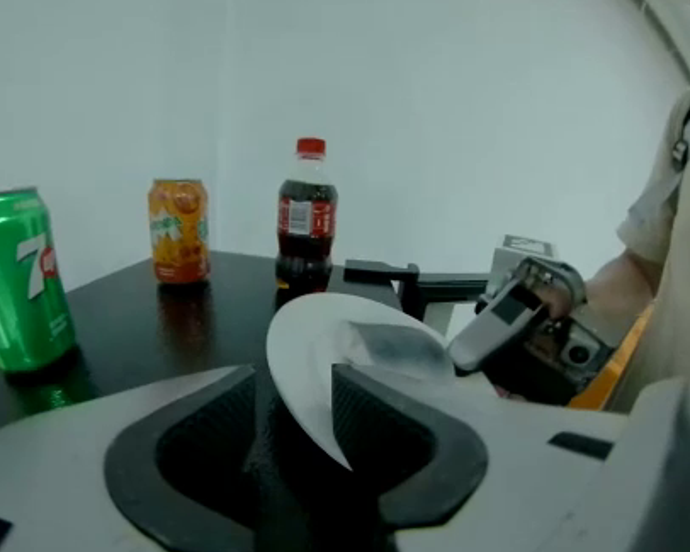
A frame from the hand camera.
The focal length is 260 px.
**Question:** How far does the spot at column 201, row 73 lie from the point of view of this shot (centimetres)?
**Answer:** About 43.6 centimetres.

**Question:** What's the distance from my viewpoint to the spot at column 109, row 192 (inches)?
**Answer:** About 11.4 inches.

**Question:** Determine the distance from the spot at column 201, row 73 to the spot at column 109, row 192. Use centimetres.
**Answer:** About 39.1 centimetres.

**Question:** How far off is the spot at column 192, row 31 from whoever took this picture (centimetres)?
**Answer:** About 38.0 centimetres.

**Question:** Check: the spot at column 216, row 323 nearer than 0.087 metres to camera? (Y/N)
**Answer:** N.

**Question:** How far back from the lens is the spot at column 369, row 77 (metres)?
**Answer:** About 0.570 metres.

